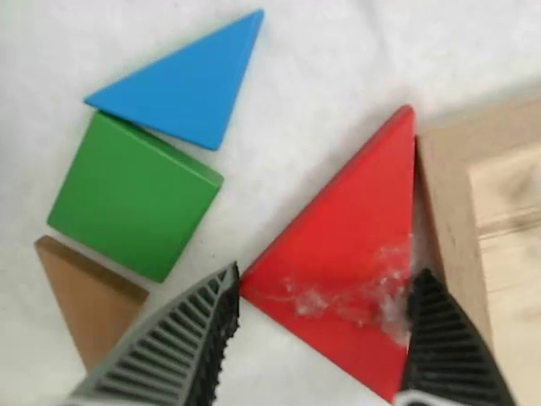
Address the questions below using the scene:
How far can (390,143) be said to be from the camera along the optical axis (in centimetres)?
10.0

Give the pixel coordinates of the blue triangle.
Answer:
(189, 81)

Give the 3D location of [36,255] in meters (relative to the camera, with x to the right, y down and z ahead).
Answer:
(-0.069, 0.015, 0.118)

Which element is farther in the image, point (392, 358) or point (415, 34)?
point (392, 358)

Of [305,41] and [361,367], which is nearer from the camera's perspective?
[305,41]

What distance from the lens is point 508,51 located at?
3.91 inches

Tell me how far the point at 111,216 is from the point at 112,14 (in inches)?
1.90

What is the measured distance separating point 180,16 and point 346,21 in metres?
0.039

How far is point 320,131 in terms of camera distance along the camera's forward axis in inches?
4.15

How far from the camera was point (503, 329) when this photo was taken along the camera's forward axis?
0.129 metres

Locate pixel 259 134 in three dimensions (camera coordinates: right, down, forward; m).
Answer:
(-0.003, -0.018, 0.105)

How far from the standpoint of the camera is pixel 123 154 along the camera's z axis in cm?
9.8

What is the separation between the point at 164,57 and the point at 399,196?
0.066m

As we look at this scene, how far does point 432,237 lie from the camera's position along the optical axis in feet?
0.375

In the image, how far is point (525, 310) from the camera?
0.126 meters

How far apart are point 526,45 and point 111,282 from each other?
12.4 centimetres

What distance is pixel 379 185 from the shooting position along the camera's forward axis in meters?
0.104

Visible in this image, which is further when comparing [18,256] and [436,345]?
[18,256]

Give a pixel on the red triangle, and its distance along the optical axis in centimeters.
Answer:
(350, 225), 10.9 centimeters

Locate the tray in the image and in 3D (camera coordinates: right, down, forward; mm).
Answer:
(440, 198), at (44, -1, 107)
